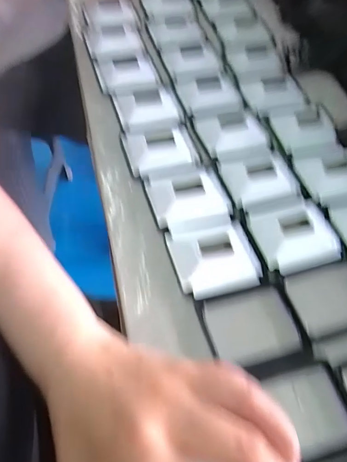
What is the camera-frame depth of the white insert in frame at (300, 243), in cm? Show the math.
Edge pixels: (258, 247), (331, 227)
True span across the line of sight: about 7.2 cm
Span in the image = sqrt((331 - 258)^2 + (247 - 227)^2) = 76 px
Focal length: about 360 px
Depth = focal length * true span / span in the image = 360 * 7.2 / 76 = 34.1 cm
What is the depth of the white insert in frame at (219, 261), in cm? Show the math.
Edge pixels: (174, 268), (252, 250)
True span across the line of sight: about 7.1 cm
Span in the image = sqrt((252 - 174)^2 + (268 - 250)^2) = 80 px
Depth = focal length * true span / span in the image = 360 * 7.1 / 80 = 31.9 cm
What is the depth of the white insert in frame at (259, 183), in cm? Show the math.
Edge pixels: (227, 189), (293, 176)
True span across the line of sight: about 7.0 cm
Span in the image = sqrt((293 - 227)^2 + (189 - 176)^2) = 67 px
Depth = focal length * true span / span in the image = 360 * 7.0 / 67 = 37.6 cm
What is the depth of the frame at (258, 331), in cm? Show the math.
Edge pixels: (209, 339), (293, 317)
True span across the line of sight: about 7.1 cm
Span in the image = sqrt((293 - 209)^2 + (339 - 317)^2) = 87 px
Depth = focal length * true span / span in the image = 360 * 7.1 / 87 = 29.4 cm
